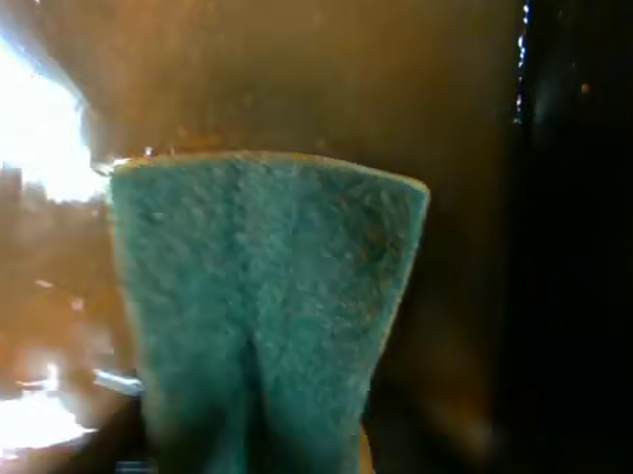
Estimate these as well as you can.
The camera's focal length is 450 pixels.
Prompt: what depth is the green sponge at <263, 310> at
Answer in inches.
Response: The camera is 3.2 in from the green sponge at <263, 310>.

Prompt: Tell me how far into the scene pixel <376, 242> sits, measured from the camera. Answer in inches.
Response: Roughly 3.2 in.

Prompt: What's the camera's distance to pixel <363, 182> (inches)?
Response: Estimated at 3.2 in.

